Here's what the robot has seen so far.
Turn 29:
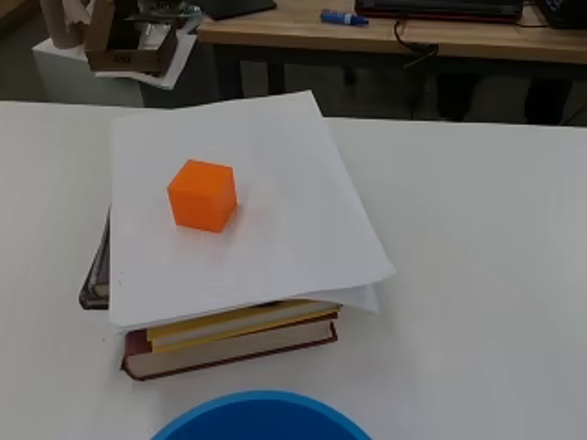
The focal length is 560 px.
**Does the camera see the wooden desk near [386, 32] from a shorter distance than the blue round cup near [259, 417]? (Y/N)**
N

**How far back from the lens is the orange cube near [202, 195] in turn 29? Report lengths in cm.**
43.5cm

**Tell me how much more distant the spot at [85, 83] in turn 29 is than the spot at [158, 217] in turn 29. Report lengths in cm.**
115.9cm

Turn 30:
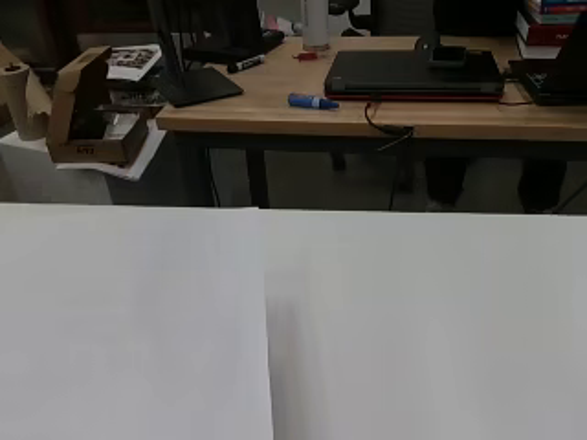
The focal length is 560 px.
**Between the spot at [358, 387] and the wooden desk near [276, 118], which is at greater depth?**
the wooden desk near [276, 118]

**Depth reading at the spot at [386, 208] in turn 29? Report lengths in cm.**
65.8cm

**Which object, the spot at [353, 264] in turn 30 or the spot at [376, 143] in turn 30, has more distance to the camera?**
the spot at [376, 143] in turn 30

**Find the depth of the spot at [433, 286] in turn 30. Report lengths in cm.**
54.5cm

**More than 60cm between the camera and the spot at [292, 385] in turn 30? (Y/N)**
N

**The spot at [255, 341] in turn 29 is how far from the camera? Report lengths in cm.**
48.3cm

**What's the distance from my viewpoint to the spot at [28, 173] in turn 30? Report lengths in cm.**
155.2cm

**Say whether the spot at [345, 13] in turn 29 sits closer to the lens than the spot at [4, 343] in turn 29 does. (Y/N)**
N

